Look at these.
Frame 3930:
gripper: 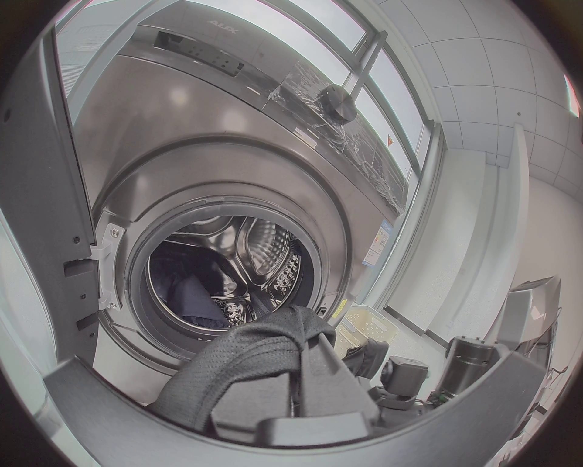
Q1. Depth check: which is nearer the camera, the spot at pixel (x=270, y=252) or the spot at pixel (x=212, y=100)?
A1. The spot at pixel (x=212, y=100).

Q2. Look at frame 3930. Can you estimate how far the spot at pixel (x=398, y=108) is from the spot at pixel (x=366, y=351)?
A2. 222.0 cm.

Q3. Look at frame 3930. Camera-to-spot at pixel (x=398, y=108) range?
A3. 126.9 cm.

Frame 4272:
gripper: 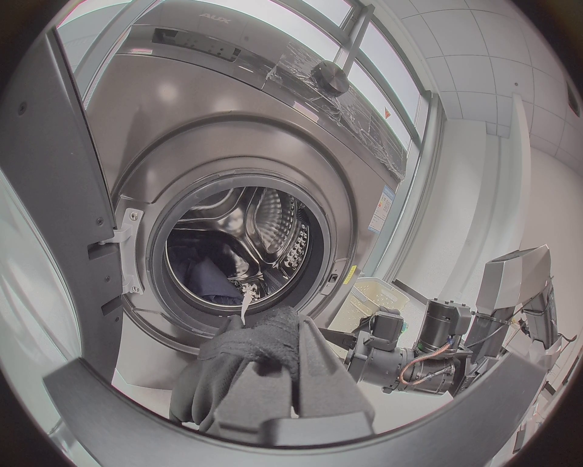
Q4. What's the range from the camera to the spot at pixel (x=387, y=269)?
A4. 182.2 cm.

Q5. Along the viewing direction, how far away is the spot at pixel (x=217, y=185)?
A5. 17.7 cm.

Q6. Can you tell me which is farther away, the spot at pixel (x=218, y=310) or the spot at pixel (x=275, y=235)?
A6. The spot at pixel (x=275, y=235).

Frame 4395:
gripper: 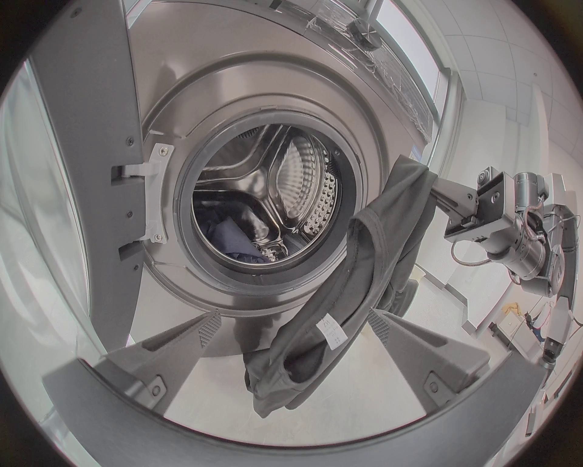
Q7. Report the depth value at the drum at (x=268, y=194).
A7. 49.9 cm.

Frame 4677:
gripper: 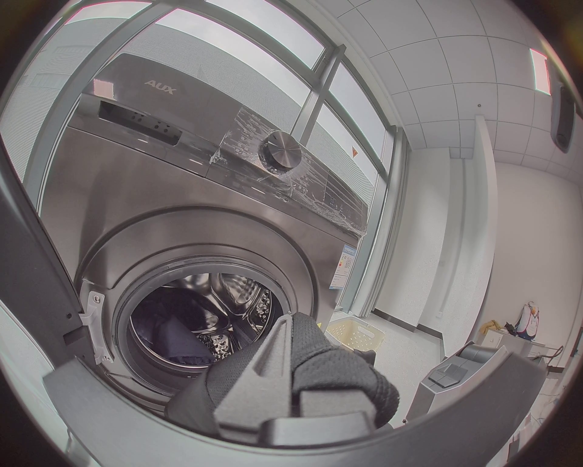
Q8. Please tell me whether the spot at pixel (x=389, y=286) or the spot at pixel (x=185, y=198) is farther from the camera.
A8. The spot at pixel (x=389, y=286).

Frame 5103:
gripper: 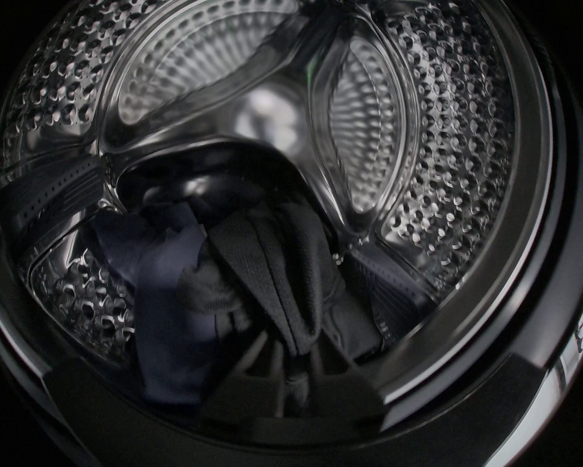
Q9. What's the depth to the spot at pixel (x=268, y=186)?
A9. 20.7 cm.

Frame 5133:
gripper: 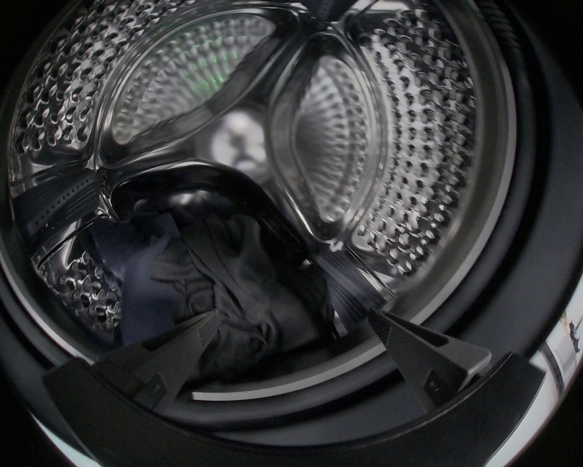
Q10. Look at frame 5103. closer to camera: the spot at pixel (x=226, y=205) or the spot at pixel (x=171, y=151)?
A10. The spot at pixel (x=171, y=151).

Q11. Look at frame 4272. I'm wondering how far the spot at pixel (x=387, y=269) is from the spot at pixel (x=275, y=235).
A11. 185.6 cm.

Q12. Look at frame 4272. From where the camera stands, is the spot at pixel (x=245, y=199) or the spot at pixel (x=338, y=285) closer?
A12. The spot at pixel (x=338, y=285).

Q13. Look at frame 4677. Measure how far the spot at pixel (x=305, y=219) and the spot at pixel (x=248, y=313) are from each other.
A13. 49.8 cm.

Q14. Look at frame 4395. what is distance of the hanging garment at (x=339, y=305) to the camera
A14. 14.5 cm.

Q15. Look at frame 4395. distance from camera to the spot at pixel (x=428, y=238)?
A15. 177.3 cm.

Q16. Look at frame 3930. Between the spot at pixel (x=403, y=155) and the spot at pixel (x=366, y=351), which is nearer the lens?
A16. The spot at pixel (x=366, y=351).

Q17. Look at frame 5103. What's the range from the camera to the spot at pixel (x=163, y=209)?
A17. 17.7 cm.

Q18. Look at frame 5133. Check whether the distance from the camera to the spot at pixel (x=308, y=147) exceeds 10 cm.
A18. Yes.

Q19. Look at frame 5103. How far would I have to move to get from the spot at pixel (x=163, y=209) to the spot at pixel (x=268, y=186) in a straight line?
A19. 15.0 cm.

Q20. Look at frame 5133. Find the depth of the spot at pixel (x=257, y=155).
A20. 19.4 cm.

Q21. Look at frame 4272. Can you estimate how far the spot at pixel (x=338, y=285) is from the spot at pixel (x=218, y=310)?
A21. 28.6 cm.

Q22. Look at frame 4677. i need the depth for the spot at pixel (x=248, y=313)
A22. 57.3 cm.

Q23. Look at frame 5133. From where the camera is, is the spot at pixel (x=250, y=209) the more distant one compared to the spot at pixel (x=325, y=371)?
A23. Yes.

